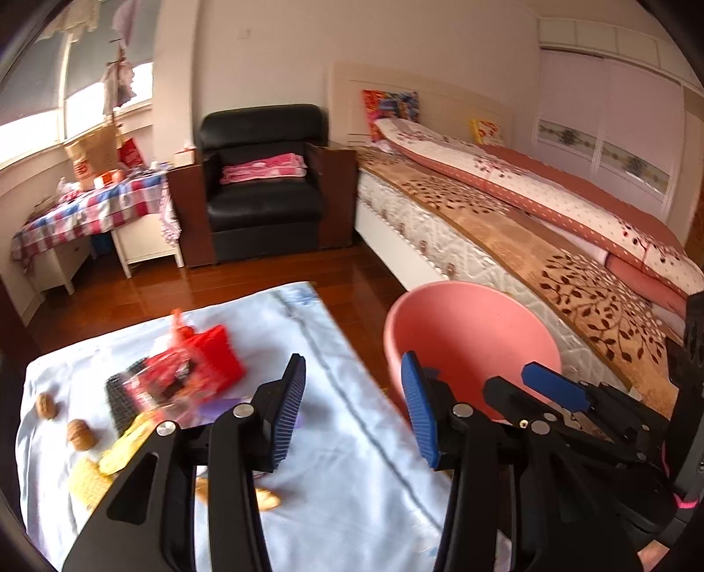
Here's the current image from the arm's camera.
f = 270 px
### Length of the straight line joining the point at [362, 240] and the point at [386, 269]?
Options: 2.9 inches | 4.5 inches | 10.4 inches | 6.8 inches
10.4 inches

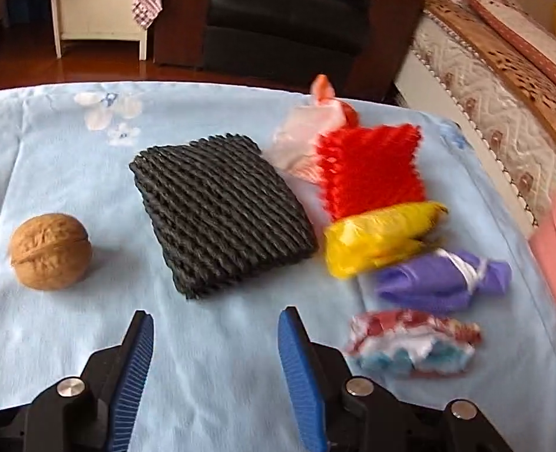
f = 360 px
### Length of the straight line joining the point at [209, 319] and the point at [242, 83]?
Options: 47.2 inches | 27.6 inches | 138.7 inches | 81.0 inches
47.2 inches

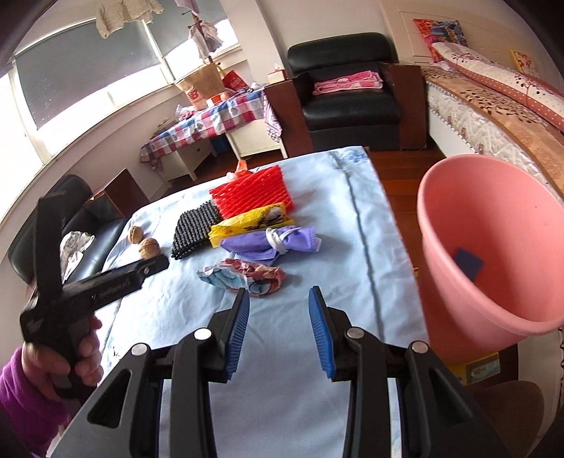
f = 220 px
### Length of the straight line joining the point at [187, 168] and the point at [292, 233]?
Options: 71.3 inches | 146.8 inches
71.3 inches

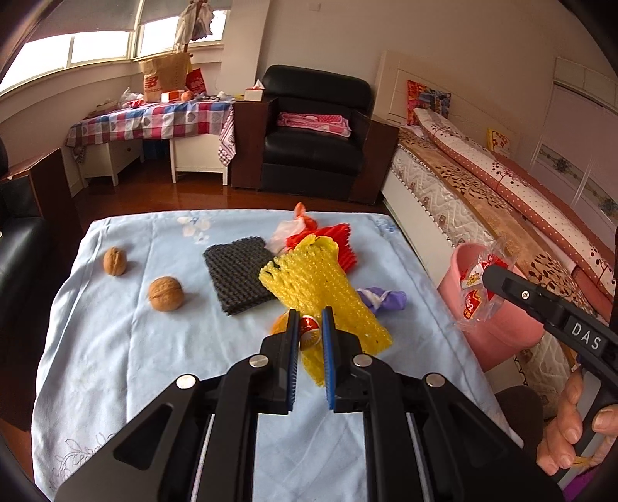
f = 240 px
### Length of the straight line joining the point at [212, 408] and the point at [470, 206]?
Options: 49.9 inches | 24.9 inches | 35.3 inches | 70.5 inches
35.3 inches

